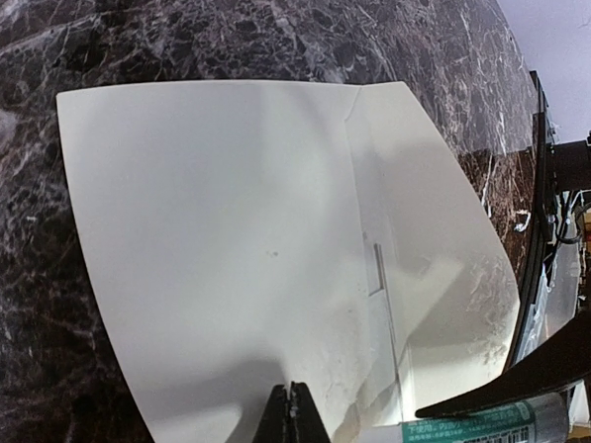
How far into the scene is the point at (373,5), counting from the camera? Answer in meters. 0.144 m
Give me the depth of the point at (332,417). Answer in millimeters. 108 mm
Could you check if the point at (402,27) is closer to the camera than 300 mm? yes
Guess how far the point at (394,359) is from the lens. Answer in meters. 0.132 m
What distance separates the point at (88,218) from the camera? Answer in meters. 0.068 m
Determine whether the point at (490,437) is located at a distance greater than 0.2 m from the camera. no
